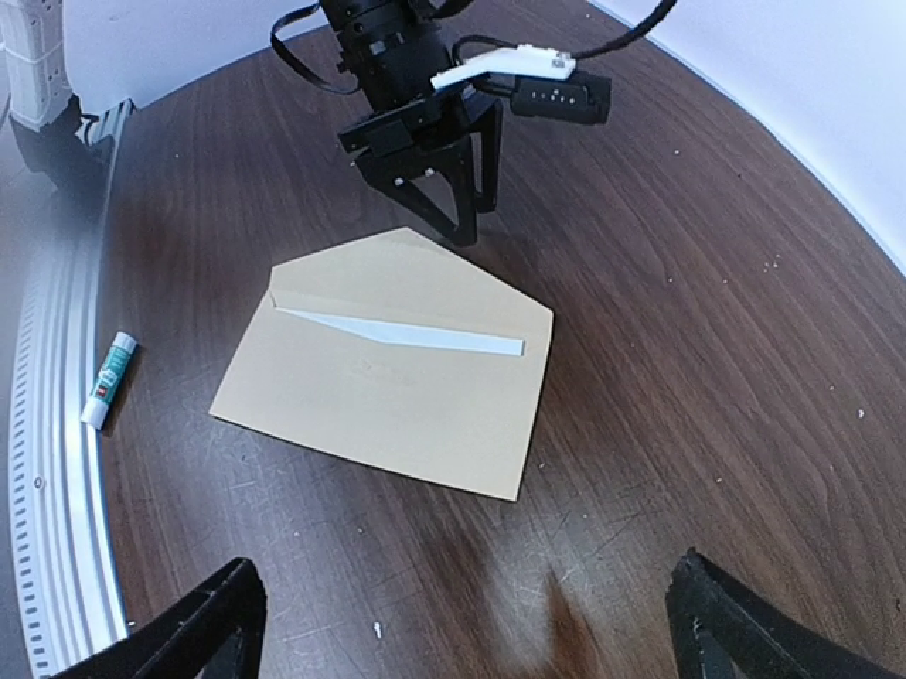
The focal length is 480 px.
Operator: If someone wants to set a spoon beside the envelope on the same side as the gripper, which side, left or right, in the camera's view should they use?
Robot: Right
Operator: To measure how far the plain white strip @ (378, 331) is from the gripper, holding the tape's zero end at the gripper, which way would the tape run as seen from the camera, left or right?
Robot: Left
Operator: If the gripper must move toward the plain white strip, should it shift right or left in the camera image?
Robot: Left
